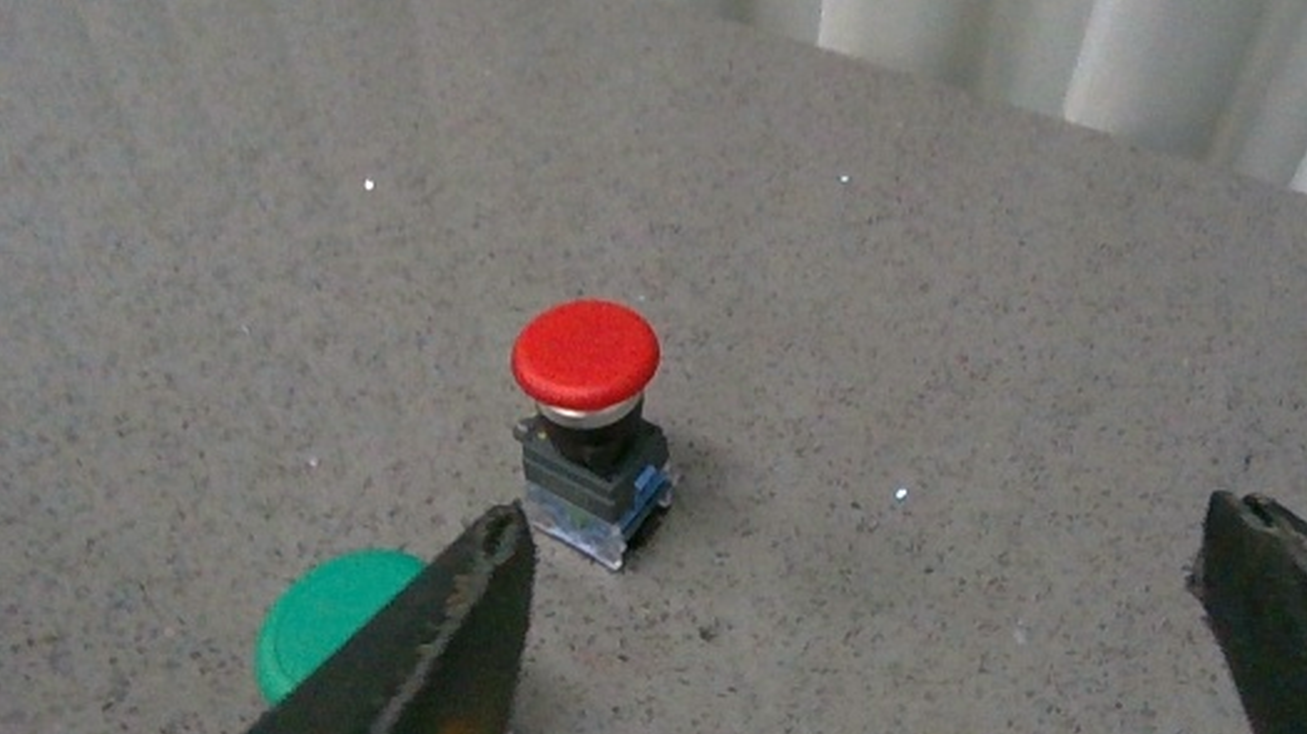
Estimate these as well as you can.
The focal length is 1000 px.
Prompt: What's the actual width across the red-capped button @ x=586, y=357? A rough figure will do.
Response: 0.04 meters

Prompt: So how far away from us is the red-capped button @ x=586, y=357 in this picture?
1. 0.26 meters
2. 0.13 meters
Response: 1.

